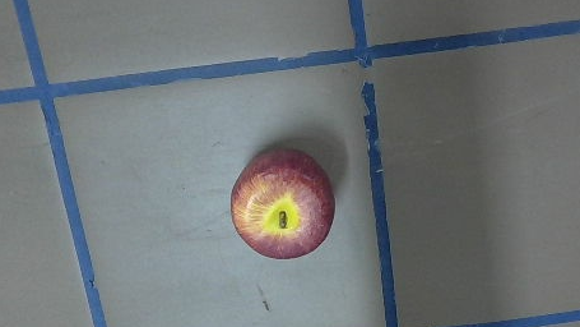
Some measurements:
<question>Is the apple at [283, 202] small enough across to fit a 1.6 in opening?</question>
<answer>no</answer>
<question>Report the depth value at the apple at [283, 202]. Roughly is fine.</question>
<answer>about 16 in</answer>
